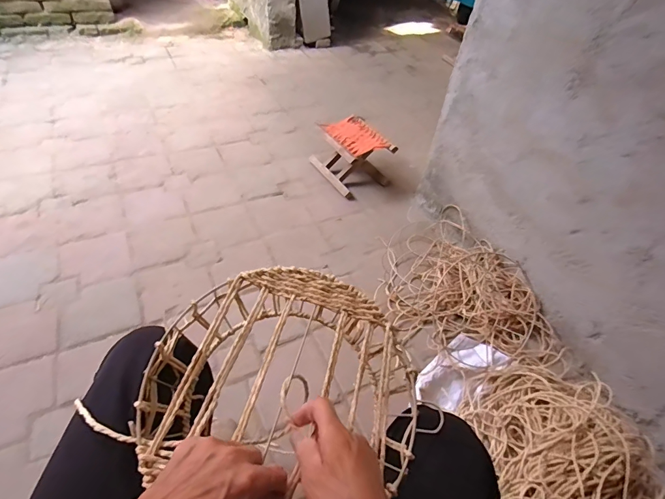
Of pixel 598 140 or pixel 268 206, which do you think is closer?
pixel 598 140

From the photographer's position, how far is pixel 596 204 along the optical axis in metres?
0.917

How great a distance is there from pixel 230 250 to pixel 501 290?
34.22 inches

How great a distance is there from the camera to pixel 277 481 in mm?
337

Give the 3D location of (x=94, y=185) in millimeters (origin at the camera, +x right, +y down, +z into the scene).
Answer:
(-897, -242, 1444)

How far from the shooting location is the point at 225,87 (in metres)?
2.111

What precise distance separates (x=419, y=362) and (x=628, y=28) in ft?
2.928

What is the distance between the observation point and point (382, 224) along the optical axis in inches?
56.10

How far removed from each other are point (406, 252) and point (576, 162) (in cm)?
56.2

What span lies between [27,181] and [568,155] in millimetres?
1790

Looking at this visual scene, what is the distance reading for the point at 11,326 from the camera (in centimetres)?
101.9

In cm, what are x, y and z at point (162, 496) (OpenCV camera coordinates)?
(-12.9, 18.6, 29.0)

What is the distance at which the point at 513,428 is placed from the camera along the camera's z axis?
3.063 ft

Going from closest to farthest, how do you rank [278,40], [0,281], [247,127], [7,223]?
[0,281], [7,223], [247,127], [278,40]

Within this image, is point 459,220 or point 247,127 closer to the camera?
point 459,220

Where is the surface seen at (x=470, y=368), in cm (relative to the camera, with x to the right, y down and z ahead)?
(36.8, 31.6, 102.6)

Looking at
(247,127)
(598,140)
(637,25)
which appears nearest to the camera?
(637,25)

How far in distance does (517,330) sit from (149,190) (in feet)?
4.497

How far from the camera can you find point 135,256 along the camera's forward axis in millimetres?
1217

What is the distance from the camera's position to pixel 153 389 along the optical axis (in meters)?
0.449

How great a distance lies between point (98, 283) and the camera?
3.732 feet

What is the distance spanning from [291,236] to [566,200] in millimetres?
831

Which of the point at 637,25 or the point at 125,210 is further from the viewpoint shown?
the point at 125,210
